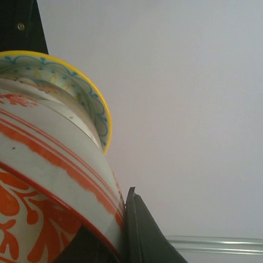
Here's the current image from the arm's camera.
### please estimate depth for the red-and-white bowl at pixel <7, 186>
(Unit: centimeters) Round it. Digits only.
12

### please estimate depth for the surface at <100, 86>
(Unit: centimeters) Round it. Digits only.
30

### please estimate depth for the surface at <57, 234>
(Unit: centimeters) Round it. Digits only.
12

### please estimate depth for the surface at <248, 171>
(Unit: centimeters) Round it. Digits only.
40

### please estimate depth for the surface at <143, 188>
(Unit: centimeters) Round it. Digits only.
45

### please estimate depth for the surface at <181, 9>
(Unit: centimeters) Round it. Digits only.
24

